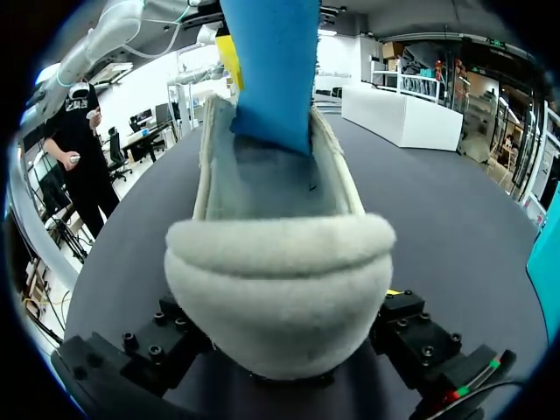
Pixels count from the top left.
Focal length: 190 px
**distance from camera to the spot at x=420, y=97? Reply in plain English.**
About 229.3 cm from the camera.

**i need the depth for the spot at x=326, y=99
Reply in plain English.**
Around 146.2 cm.

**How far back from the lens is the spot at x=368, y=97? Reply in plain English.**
Maybe 44.6 cm.

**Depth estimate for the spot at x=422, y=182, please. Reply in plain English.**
The spot at x=422, y=182 sits about 26.1 cm away.

